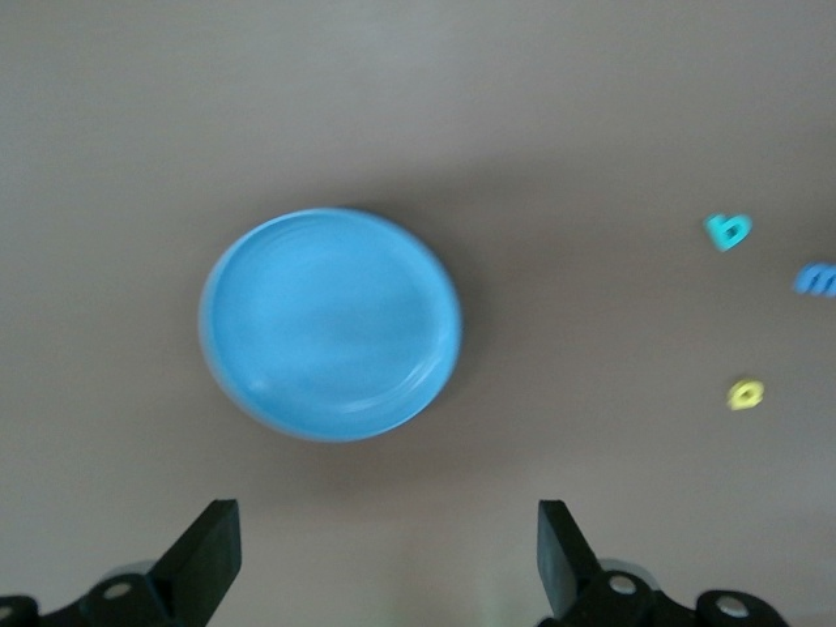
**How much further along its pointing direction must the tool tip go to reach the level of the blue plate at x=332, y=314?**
Approximately 252mm

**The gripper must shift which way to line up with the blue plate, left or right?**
Left

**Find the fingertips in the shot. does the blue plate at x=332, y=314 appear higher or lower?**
Higher

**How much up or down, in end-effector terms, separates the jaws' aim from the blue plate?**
44mm up

